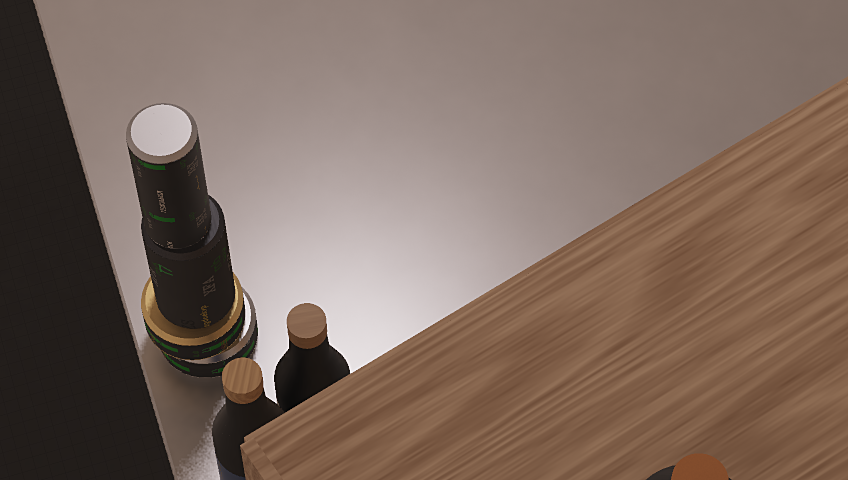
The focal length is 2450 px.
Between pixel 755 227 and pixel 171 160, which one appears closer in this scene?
pixel 755 227

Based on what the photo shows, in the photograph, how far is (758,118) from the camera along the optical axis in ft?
7.227

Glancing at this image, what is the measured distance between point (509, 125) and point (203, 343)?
36.8cm

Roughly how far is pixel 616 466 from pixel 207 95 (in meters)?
0.823

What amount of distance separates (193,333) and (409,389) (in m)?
0.516

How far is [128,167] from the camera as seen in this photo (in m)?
2.182

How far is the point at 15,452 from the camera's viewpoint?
295.3cm

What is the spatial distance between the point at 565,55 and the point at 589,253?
0.679 meters

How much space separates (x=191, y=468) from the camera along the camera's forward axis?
203.4 cm

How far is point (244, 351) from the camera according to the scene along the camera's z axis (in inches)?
81.25

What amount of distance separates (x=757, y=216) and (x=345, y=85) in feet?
2.301

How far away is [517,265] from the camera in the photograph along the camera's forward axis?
6.984 feet

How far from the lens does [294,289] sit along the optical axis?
2118mm

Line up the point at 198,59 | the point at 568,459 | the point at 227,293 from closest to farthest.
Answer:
the point at 568,459 < the point at 227,293 < the point at 198,59

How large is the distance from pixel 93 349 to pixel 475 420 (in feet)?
5.121

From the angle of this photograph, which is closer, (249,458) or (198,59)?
(249,458)

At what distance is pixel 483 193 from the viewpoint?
2165 mm

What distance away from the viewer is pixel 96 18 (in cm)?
226.3

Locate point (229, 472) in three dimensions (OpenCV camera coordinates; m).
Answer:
(-0.151, 0.181, 1.908)

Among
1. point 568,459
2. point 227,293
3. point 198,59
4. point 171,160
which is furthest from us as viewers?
point 198,59

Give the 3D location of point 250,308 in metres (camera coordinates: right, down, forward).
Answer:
(-0.146, 0.058, 2.070)

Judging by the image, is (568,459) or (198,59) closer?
(568,459)

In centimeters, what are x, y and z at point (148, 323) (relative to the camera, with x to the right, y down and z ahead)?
(-22.8, 6.9, 202.7)
